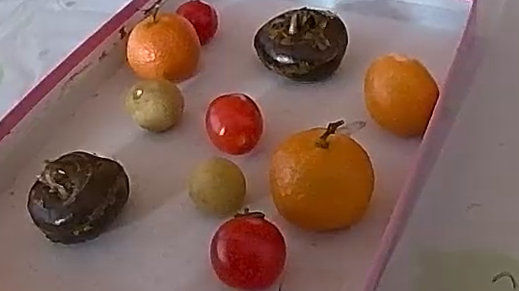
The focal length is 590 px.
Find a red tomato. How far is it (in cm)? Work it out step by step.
Position in the image: (246, 250)
Edges: (209, 250), (286, 250)
Size in pixels = 286 - 209 = 77 px
Physical size ~ 2.9 cm
Depth = focal length * physical size / size in pixels = 590 * 2.9 / 77 = 22.2 cm
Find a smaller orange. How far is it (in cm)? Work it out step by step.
Position in the image: (399, 93)
Edges: (386, 131), (411, 57)
Size in pixels = sqrt((411 - 386)**2 + (131 - 57)**2) = 78 px
Physical size ~ 3.6 cm
Depth = focal length * physical size / size in pixels = 590 * 3.6 / 78 = 27.2 cm
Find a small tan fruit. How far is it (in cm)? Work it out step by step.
Position in the image: (217, 184)
Edges: (188, 181), (246, 192)
Size in pixels = sqrt((246 - 188)**2 + (192 - 181)**2) = 59 px
Physical size ~ 2.4 cm
Depth = focal length * physical size / size in pixels = 590 * 2.4 / 59 = 24.0 cm
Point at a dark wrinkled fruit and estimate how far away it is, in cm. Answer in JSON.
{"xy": [78, 196], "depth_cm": 22.0}
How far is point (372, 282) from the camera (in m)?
0.193
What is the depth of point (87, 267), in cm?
22.7
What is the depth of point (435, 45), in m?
0.331
